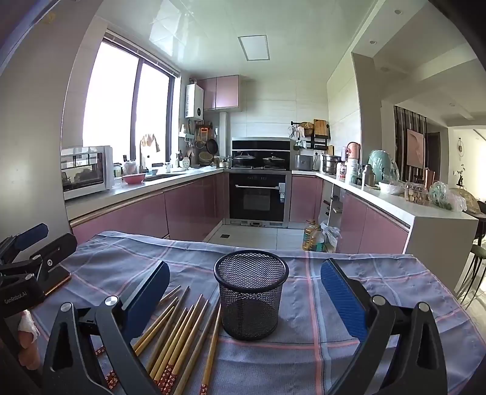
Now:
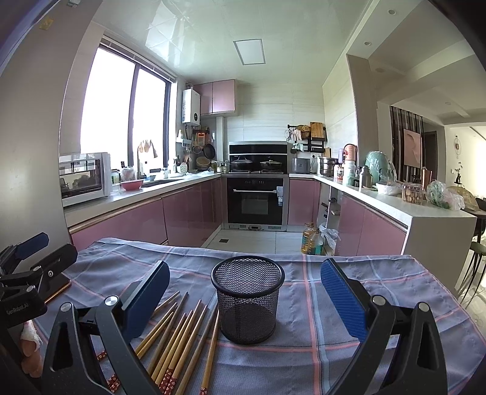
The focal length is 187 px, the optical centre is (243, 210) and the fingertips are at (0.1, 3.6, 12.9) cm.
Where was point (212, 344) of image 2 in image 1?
[213, 340]
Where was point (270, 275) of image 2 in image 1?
[273, 271]
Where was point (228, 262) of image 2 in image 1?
[231, 256]
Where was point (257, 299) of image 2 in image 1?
[260, 295]
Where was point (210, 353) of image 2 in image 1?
[211, 349]
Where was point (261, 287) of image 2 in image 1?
[264, 282]
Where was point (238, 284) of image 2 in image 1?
[241, 279]
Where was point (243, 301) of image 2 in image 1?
[246, 296]
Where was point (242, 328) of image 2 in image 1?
[244, 324]
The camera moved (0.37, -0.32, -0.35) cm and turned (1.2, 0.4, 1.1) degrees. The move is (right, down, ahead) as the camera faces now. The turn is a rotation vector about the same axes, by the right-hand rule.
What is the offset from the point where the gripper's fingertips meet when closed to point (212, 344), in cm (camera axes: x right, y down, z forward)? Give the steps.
Match in image 1: (213, 340)
Lens distortion: too large to triangulate
Depth by eye ≈ 19.6 cm
Right of the camera ≈ -4.0 cm
Down from the camera ≈ 17.6 cm
From the fingertips = (right, down, depth) − fingertips = (-4.0, 17.6, 19.6) − (0.1, 3.6, 12.9) = (-4.1, 14.0, 6.7) cm
Would closing now pinch that exact spot? no
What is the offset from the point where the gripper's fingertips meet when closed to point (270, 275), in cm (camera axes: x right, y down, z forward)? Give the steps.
Match in image 1: (273, 271)
Lens distortion: small
With the camera's turn undone = (273, 271) rotated by (-1.2, -0.4, -1.1) degrees = (273, 275)
Parallax in x = 273 − 270 = 3 px, too small to triangulate
Depth by eye ≈ 22.8 cm
Right of the camera ≈ 3.5 cm
Down from the camera ≈ 8.4 cm
From the fingertips = (right, down, depth) − fingertips = (3.5, 8.4, 22.8) − (0.1, 3.6, 12.9) = (3.4, 4.8, 9.9) cm
Would closing now pinch that exact spot? no
